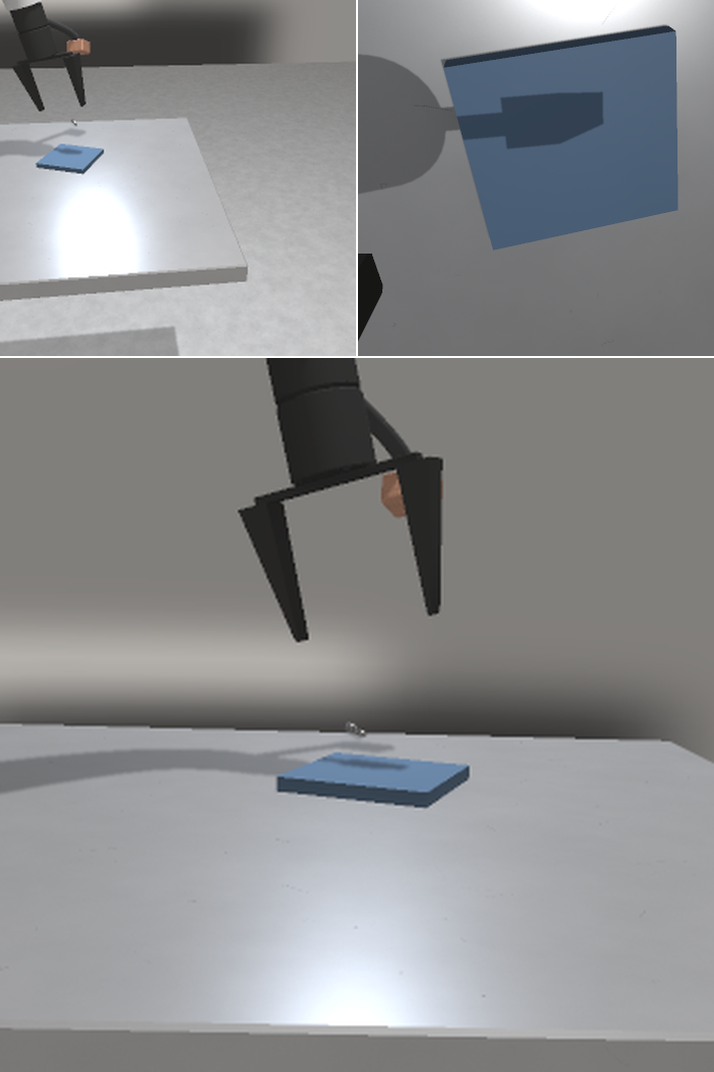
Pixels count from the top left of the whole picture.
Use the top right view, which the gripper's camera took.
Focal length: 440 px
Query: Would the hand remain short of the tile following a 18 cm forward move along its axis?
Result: No
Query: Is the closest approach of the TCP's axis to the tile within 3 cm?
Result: Yes
